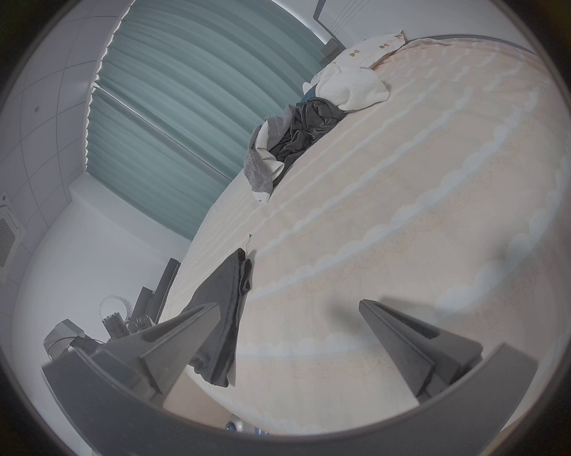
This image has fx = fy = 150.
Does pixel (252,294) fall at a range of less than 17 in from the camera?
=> Yes
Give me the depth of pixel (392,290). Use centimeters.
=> That's 9.2 cm.
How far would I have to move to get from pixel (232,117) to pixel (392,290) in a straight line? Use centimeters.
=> Estimated: 173.8 cm.
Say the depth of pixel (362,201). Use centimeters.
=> Maybe 15.6 cm.
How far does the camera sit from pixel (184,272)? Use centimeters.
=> 84.5 cm.
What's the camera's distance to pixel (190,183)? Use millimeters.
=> It's about 1779 mm away.
